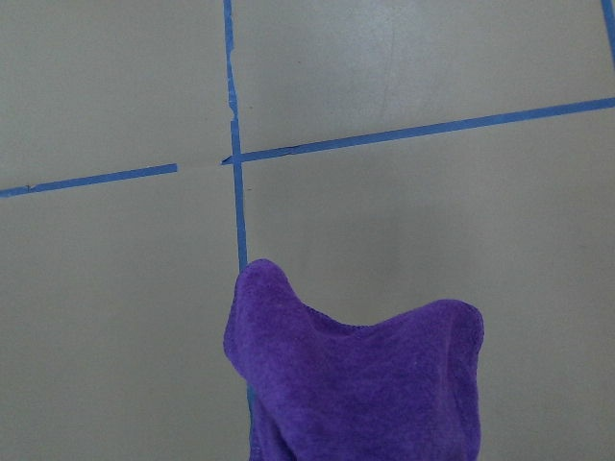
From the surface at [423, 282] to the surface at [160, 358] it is 29.2 centimeters.
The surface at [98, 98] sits 53.9 centimeters from the camera.
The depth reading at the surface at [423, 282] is 44.8 centimeters.
